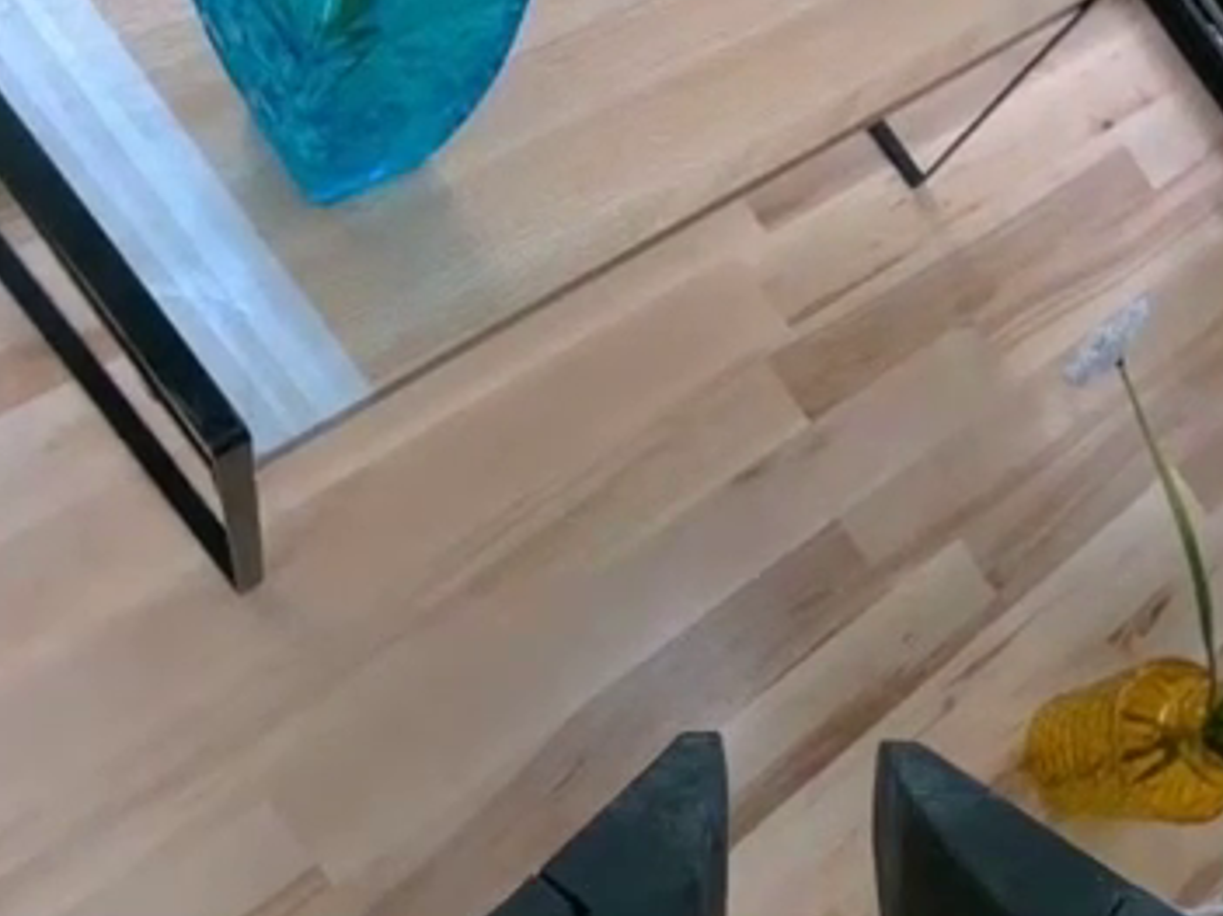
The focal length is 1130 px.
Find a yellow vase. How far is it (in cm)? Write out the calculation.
Position in the image: (1116, 761)
Opposite edges: (1132, 670), (1132, 816)
Size in pixels = 816 - 670 = 146 px
Physical size ~ 6.7 cm
Depth = focal length * physical size / size in pixels = 1130 * 6.7 / 146 = 51.9 cm
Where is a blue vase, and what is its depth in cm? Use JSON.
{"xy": [360, 47], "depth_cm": 27.6}
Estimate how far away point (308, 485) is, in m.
0.463
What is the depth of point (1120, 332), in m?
0.603
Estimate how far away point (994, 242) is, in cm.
60.9
